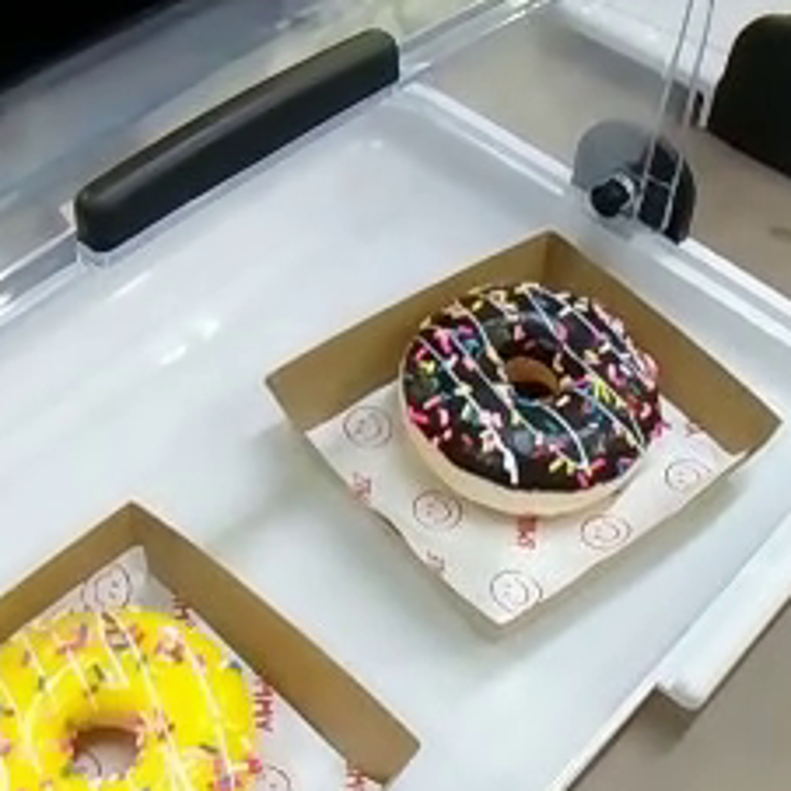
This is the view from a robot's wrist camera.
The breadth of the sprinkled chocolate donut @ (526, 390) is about 4 in.
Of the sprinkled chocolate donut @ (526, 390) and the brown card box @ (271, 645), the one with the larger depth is the sprinkled chocolate donut.
